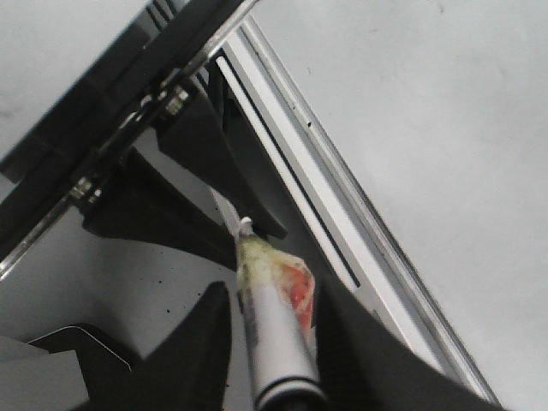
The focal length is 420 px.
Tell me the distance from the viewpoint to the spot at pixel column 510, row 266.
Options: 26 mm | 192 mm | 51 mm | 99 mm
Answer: 192 mm
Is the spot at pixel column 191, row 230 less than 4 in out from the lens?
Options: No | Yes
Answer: No
